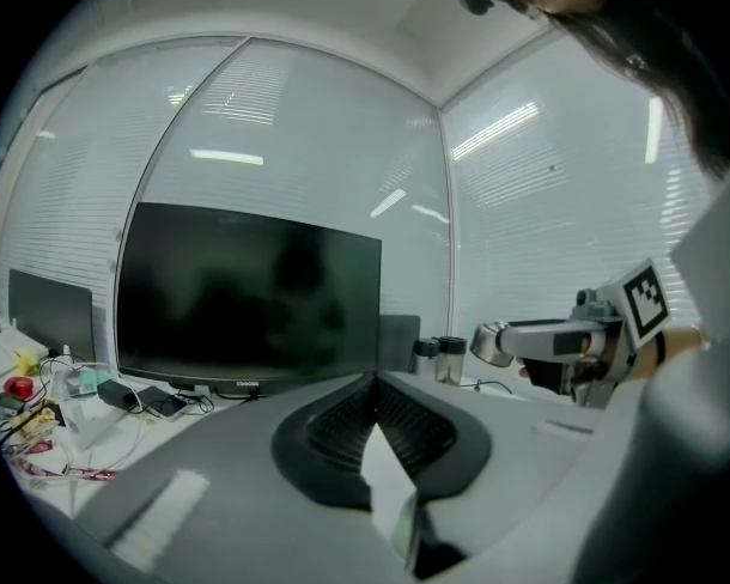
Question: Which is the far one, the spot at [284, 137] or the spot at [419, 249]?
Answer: The spot at [419, 249].

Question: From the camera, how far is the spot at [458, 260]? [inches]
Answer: About 30.7 inches.

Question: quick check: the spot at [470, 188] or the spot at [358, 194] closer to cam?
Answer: The spot at [358, 194].

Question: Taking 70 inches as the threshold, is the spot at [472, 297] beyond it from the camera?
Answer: No.

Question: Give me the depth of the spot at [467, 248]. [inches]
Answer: About 29.2 inches.

